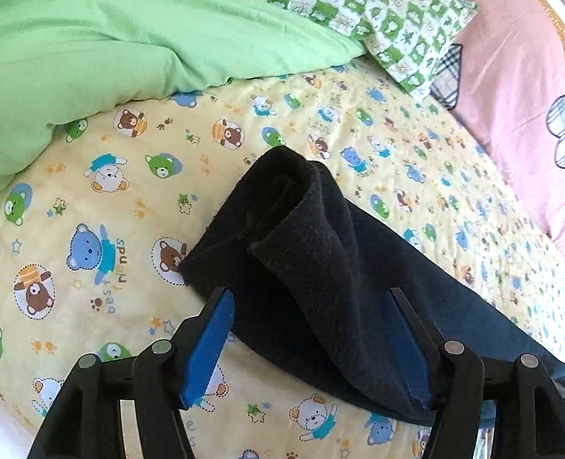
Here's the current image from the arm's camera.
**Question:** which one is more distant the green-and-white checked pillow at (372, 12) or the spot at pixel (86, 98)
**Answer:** green-and-white checked pillow at (372, 12)

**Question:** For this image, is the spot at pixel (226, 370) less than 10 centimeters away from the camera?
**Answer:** No.

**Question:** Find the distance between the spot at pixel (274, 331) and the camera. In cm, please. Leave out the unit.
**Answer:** 16.3

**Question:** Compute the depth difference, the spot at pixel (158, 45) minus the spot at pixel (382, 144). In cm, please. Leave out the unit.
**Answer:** -15.6

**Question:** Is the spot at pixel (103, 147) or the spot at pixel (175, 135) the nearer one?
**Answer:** spot at pixel (103, 147)

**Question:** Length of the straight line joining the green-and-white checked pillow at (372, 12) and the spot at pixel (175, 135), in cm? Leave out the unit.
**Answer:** 34.3

